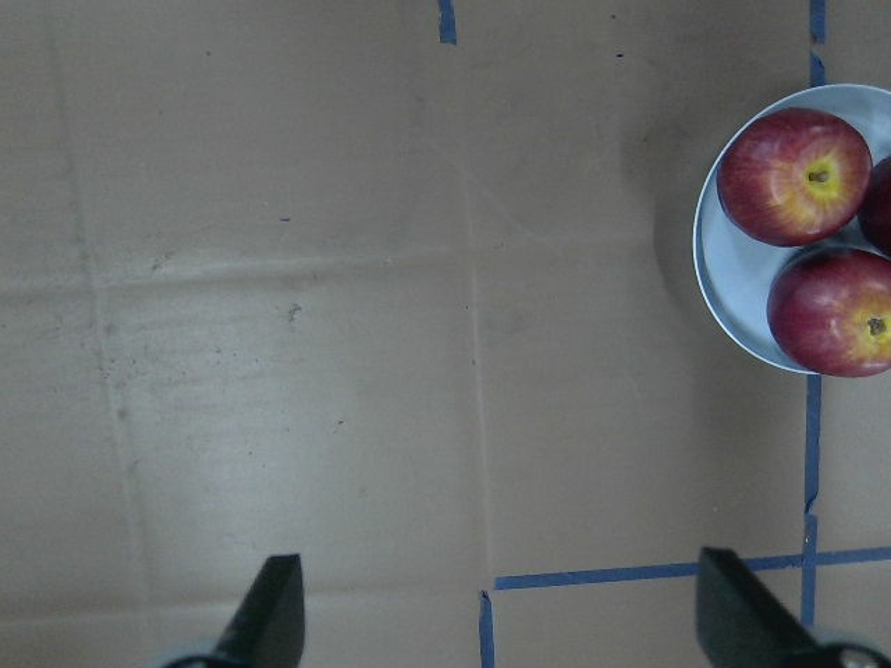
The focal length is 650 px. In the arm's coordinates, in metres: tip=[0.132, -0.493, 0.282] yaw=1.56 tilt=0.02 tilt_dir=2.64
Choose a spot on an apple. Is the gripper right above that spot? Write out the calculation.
Apple: at (794, 174)
Where the gripper would land: (462, 380)
Gap right in the picture ≈ 0.183 m
Gap up in the picture ≈ 0.123 m
Picture right, in the arm's axes = (cos(yaw), sin(yaw)) = (cos(1.56), sin(1.56)) = (0.011, 1.000)
Picture up, in the arm's axes = (-sin(yaw), cos(yaw)) = (-1.000, 0.011)
Move = gap right × picture right + gap up × picture up = 0.183 × (0.011, 1.000) + 0.123 × (-1.000, 0.011) = (-0.121, 0.184) m
Target = tip + move = (0.132, -0.493) + (-0.121, 0.184) = (0.011, -0.309) m
Distance to move = √((-0.121)² + 0.184²) = 0.220 m
Lined up (within 0.02 m)? 0.220 ≥ 0.02, so no
